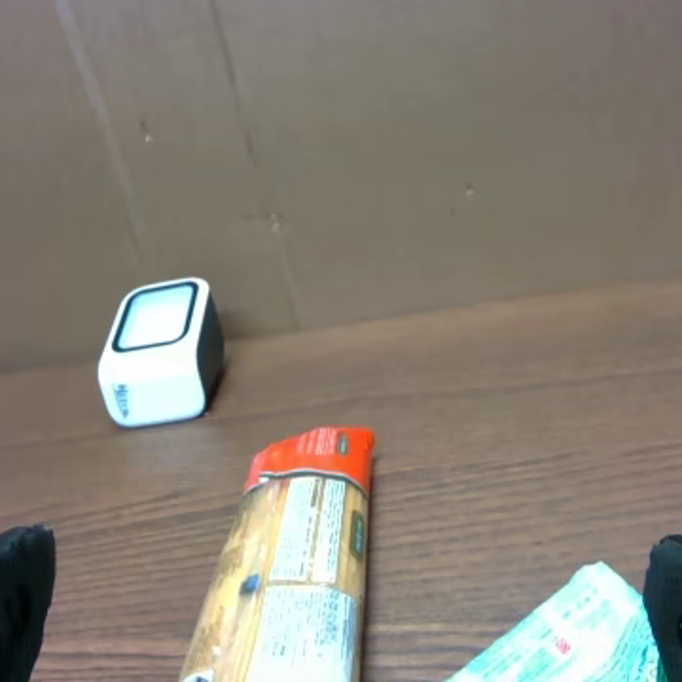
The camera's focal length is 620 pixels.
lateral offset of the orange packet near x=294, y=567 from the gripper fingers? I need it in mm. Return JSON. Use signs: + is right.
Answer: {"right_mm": -30}
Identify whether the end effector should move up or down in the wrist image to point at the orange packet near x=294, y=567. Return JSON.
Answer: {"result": "down"}
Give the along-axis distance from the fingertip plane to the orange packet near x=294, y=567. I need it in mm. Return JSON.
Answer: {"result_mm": 154}
